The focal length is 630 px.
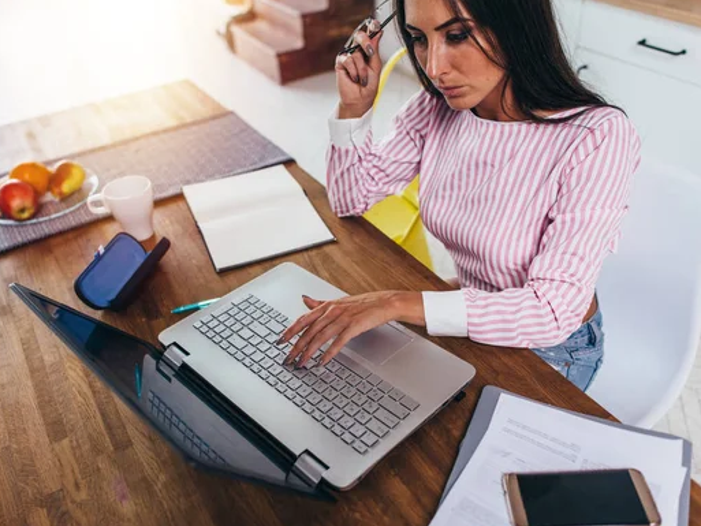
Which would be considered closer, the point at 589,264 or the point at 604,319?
the point at 589,264

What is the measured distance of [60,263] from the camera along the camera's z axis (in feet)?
3.81

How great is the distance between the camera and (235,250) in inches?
45.4

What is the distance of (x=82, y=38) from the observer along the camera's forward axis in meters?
5.28

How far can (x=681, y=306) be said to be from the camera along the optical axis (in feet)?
3.67

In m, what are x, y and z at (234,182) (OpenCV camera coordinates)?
(-0.25, -0.17, 1.34)

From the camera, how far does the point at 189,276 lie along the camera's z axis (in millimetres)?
1106

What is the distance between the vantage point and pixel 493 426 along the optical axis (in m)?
0.78

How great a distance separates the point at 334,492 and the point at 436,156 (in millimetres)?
729

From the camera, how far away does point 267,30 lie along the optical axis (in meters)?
4.40

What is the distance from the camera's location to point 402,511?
2.32ft

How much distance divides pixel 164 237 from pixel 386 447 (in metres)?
0.64

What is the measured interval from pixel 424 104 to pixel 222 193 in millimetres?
453

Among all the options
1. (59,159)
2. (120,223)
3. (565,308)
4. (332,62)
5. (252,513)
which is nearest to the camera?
(252,513)

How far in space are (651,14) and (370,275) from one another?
156cm

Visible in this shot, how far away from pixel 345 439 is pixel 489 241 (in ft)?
1.63

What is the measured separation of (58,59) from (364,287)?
15.4 feet

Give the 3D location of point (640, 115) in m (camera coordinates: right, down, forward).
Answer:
(0.99, -0.50, 2.15)

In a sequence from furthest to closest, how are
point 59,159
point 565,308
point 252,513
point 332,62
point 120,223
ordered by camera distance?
point 332,62, point 59,159, point 120,223, point 565,308, point 252,513

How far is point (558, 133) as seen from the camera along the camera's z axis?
3.44ft

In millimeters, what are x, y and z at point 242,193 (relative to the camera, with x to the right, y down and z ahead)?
(-226, -146, 1310)

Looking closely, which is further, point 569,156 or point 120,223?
point 120,223

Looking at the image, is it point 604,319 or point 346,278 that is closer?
point 346,278
